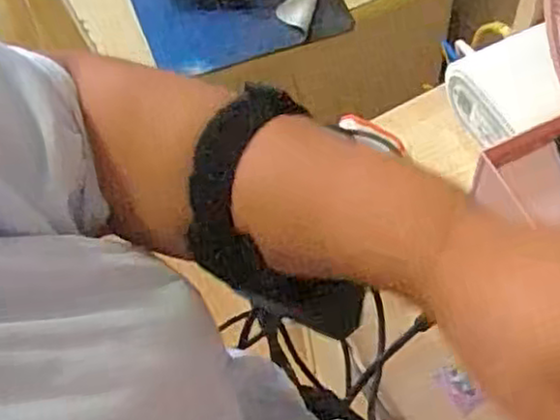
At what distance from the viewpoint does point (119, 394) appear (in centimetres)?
23.1

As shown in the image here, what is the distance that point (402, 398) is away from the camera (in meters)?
0.504

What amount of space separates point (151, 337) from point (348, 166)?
9.4 centimetres

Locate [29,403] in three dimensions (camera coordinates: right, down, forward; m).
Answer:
(-0.068, 0.054, 0.211)

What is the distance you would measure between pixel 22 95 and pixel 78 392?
12.0 cm

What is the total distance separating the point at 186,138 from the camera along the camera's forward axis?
1.000 feet

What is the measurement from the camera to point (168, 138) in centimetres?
30.6

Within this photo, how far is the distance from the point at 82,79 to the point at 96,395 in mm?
147

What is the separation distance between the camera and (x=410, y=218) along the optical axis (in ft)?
0.804

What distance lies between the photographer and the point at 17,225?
0.253 metres

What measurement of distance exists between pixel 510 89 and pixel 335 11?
0.812 ft

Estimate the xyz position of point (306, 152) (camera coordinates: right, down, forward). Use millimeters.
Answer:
(11, -23, 278)

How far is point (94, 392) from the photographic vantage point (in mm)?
227

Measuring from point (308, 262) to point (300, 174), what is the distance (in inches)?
1.37

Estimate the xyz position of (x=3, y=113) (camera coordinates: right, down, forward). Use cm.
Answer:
(-9.6, -3.4, 26.9)

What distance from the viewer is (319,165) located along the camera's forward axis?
0.896ft

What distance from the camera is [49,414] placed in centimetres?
21.3
